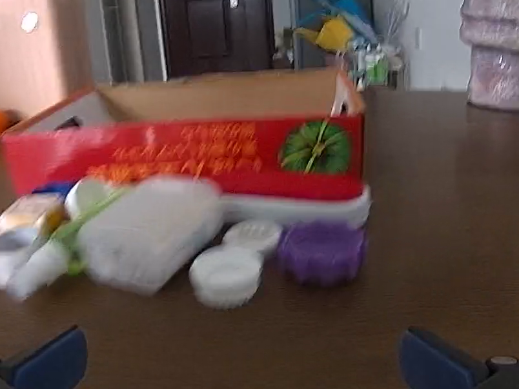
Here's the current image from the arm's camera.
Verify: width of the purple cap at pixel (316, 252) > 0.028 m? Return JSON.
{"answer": true}

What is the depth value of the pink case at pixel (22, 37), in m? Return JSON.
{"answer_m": 0.669}

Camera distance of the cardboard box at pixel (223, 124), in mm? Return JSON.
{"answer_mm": 381}

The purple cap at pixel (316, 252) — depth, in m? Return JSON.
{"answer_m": 0.276}

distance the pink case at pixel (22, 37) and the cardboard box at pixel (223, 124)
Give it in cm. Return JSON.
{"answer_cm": 49.2}

